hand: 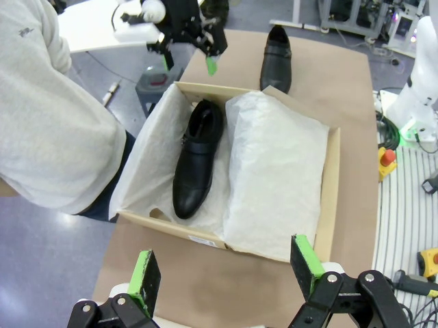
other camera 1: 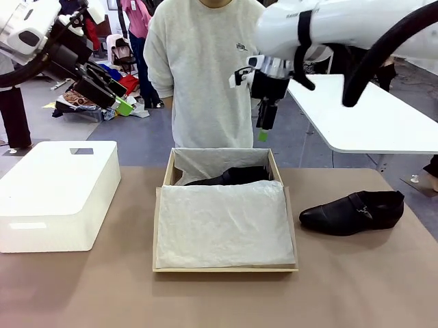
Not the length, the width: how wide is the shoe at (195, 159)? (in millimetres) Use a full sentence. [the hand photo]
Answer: Edge to edge, the shoe at (195, 159) spans 73 millimetres.
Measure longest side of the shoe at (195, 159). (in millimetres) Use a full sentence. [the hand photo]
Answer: The physical length of the shoe at (195, 159) comes to roughly 275 millimetres.
